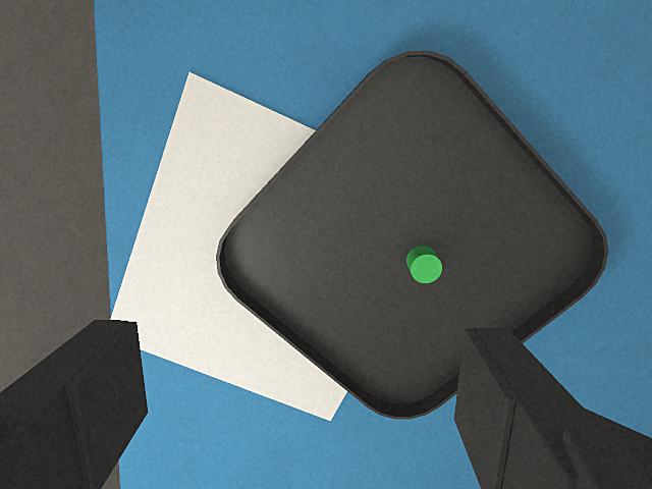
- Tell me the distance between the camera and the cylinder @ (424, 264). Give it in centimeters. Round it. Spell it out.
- Thirty-five centimetres.
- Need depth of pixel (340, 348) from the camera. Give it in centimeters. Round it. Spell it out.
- Forty-one centimetres.
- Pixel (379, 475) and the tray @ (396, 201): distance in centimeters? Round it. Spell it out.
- Thirty centimetres.
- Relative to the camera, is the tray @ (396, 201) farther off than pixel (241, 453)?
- No.
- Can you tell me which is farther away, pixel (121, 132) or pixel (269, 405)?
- Pixel (269, 405).
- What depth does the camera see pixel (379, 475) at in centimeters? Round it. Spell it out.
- Forty-six centimetres.
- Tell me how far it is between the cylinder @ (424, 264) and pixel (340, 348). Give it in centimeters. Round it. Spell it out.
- Twelve centimetres.
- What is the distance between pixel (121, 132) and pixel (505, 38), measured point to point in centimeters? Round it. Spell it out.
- Thirty centimetres.
